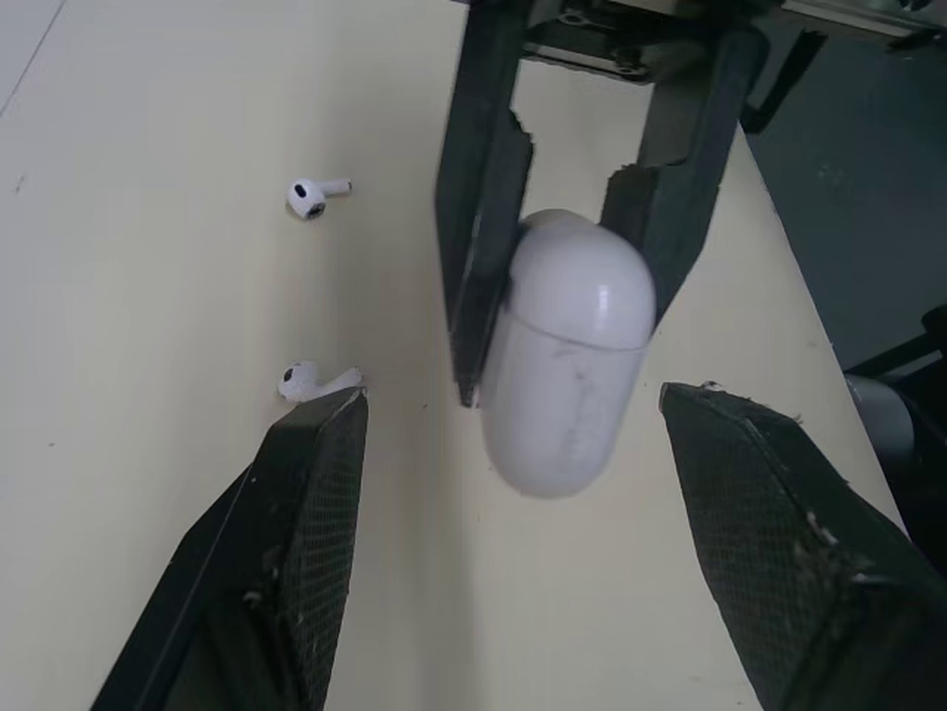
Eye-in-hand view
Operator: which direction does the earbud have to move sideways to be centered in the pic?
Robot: Right.
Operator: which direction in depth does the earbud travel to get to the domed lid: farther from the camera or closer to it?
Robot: Closer.
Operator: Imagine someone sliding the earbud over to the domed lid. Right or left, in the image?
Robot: Right.
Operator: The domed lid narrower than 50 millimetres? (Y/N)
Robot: Y.
